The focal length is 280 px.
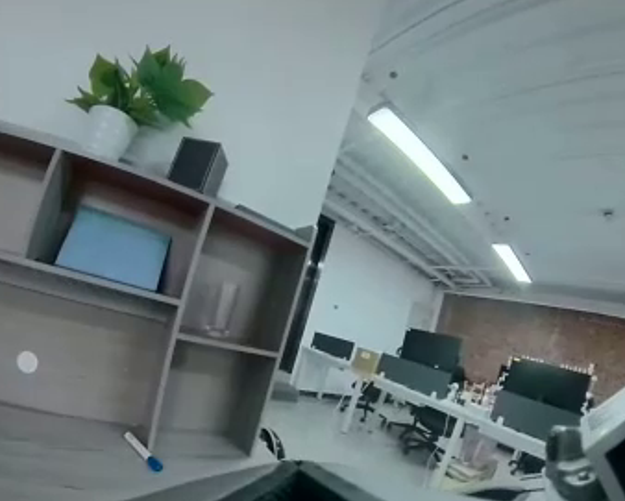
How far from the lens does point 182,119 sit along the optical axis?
0.561 meters

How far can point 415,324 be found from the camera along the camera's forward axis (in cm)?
492.6

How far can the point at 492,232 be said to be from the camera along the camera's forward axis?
3.339m

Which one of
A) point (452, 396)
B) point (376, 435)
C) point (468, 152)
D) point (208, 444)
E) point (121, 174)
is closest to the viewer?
point (121, 174)

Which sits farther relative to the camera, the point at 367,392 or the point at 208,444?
the point at 367,392

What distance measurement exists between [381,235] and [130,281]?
3966 mm

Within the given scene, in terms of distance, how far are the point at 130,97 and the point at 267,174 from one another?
386 mm

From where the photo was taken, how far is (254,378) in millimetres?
652

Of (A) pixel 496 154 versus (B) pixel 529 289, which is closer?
(A) pixel 496 154

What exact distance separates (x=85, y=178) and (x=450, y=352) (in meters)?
2.718

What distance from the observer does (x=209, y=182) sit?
57.3cm

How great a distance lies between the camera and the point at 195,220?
65.0 centimetres

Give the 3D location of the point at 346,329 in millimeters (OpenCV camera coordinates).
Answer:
(522, 1169, 4027)

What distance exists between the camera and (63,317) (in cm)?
46.9

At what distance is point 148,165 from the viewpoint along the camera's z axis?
0.609 meters

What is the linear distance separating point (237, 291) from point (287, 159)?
0.411m

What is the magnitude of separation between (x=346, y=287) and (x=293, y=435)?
2.299 metres

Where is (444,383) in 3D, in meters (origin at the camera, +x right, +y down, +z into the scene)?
(1.185, 1.105, 2.123)

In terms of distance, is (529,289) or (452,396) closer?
(452,396)

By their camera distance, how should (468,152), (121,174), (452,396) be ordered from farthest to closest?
(468,152)
(452,396)
(121,174)

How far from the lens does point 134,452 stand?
406 mm

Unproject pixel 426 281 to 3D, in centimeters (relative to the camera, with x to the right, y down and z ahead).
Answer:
(215.6, 52.8, 512.5)

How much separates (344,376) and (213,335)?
3771mm
